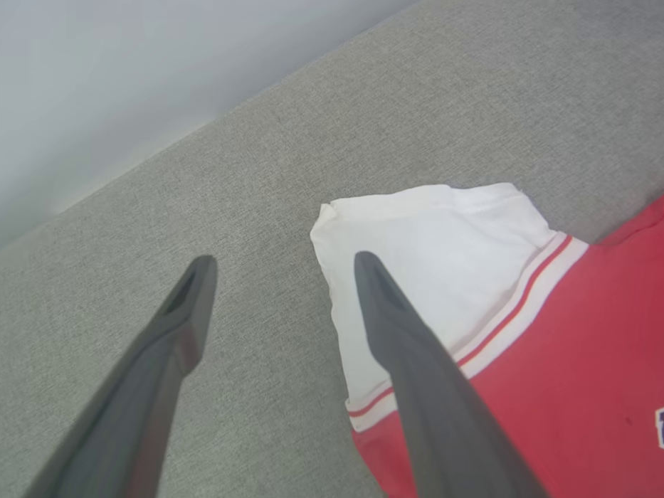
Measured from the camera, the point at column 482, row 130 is 25.2 cm away.
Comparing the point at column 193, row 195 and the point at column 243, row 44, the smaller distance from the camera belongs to the point at column 193, row 195.
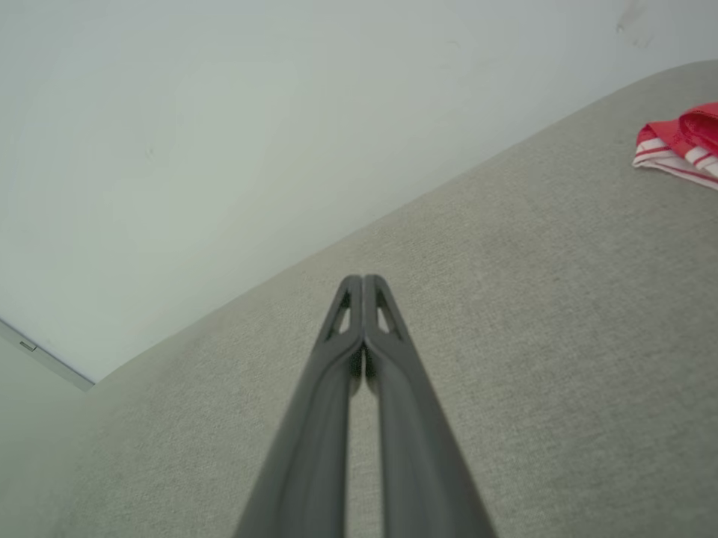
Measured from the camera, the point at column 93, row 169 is 66.4 cm away.
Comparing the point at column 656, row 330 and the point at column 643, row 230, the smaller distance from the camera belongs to the point at column 656, row 330.
